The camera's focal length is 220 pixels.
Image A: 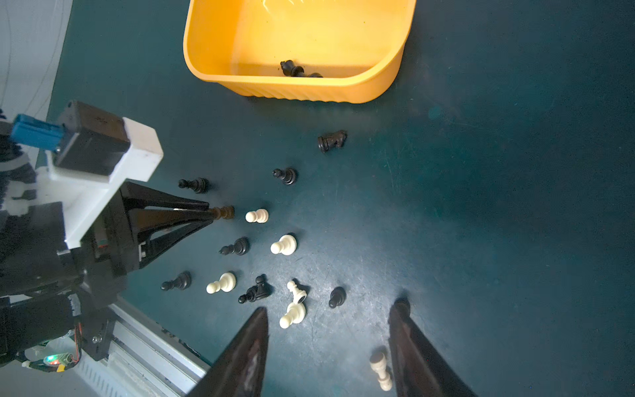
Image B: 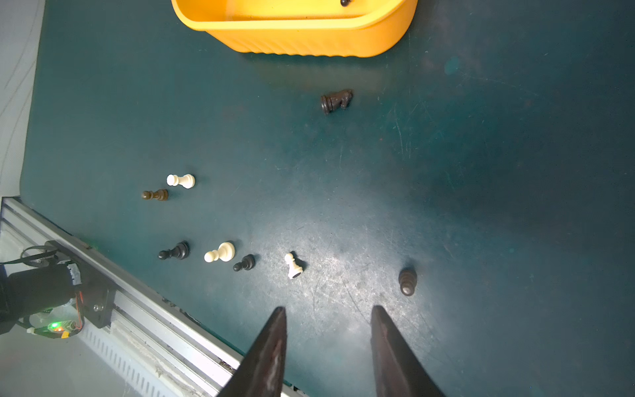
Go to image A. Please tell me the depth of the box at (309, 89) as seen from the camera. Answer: That's 213 millimeters.
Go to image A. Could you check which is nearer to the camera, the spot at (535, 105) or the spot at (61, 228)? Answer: It's the spot at (61, 228).
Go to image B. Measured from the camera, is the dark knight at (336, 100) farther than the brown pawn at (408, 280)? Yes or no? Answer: yes
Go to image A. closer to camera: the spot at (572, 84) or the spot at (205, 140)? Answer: The spot at (572, 84).
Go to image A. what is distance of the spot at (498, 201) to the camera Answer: Approximately 202 millimeters.
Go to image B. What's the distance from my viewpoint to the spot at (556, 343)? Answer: Maybe 174 millimeters.
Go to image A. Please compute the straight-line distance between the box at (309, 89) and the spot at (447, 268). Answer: 206 millimeters
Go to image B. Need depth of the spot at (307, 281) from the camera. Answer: I'd estimate 246 millimeters.
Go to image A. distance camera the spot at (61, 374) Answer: I'd say 390 millimeters.
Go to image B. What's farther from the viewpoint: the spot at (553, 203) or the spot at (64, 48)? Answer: The spot at (64, 48) is the farther one.
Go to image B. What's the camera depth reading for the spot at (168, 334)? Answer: Close to 312 millimeters.
